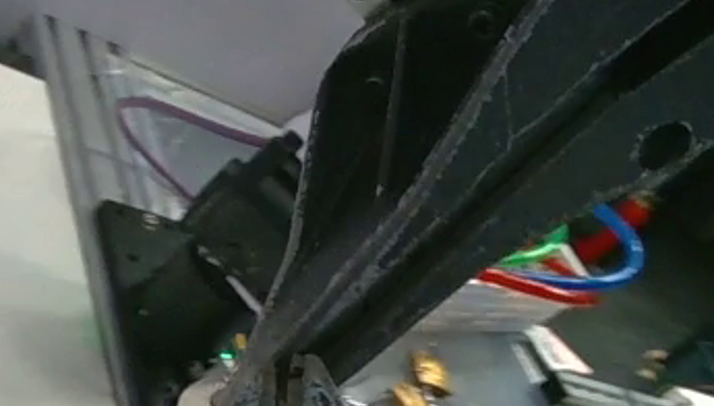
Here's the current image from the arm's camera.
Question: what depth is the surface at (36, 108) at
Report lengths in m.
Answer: roughly 0.619 m

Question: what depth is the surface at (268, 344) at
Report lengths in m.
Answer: roughly 0.154 m

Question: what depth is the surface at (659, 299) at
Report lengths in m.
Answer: roughly 4.576 m

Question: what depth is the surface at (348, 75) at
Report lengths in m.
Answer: roughly 0.196 m

